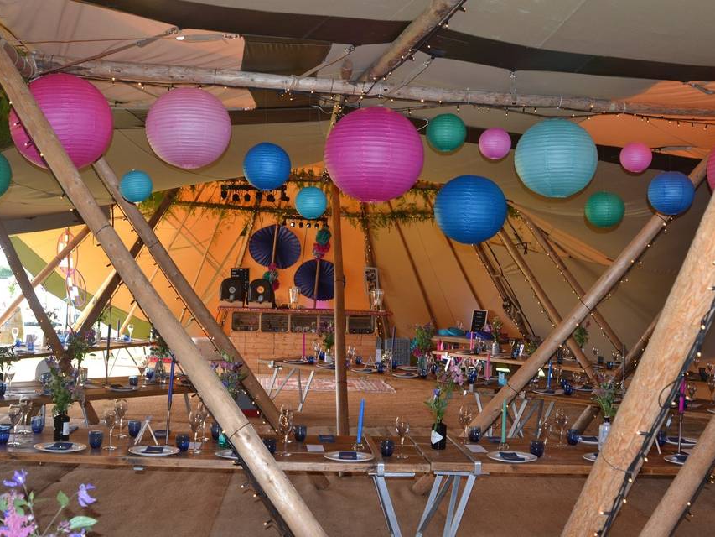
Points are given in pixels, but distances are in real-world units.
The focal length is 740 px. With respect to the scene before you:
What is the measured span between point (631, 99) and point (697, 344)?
317 cm

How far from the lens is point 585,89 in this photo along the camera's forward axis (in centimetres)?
496

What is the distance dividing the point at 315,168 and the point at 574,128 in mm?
7413

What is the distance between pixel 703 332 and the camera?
92.0 inches

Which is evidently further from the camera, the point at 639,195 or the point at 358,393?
the point at 358,393

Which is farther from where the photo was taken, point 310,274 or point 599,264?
point 310,274

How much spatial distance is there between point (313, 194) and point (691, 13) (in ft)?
9.22

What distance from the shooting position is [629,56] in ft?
14.1

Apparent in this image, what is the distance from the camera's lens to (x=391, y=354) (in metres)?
8.60

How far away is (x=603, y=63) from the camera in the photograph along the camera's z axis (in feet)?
14.5

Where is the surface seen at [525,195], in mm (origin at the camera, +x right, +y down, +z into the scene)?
(1596, -695, 7084)

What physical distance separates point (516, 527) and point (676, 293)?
3113 millimetres

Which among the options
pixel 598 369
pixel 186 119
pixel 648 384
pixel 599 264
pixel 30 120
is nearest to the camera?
pixel 648 384

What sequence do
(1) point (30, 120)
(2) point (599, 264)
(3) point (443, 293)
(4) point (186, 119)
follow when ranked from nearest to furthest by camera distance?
1. (1) point (30, 120)
2. (4) point (186, 119)
3. (2) point (599, 264)
4. (3) point (443, 293)

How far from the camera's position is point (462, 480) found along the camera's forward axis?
6.37 metres

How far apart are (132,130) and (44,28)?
1758 mm

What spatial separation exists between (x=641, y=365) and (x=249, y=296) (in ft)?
37.9

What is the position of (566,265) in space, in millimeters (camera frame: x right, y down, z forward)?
(2915, -41, 10458)

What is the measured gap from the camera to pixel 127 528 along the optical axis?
468 centimetres

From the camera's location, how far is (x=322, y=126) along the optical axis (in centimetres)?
630

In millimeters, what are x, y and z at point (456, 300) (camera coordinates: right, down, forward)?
(1802, 588, 13601)

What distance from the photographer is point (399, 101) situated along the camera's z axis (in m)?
5.57

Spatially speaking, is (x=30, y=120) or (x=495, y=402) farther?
(x=495, y=402)
